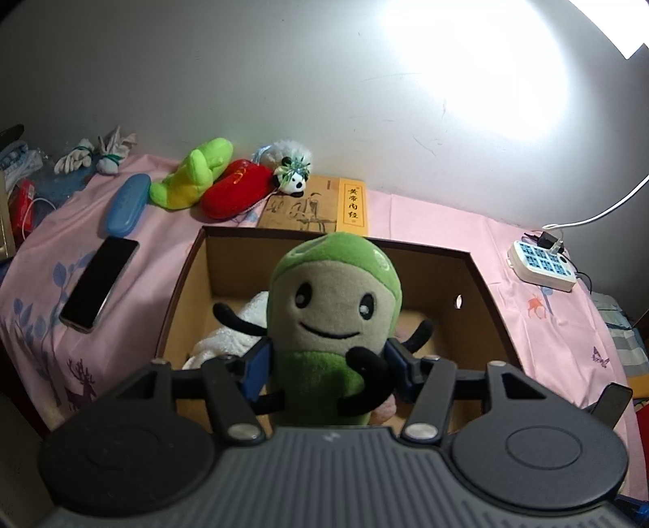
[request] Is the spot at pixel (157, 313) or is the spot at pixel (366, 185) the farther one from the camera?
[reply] the spot at pixel (366, 185)
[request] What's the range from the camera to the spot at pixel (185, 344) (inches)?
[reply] 10.2 inches
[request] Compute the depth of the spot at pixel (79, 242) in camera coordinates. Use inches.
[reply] 15.5 inches
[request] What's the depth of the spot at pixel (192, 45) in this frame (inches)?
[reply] 16.9 inches
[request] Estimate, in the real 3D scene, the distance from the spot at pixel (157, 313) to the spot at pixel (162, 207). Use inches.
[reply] 9.5 inches
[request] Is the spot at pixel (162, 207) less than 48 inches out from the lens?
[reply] yes
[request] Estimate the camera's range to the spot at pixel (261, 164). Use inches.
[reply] 21.3 inches
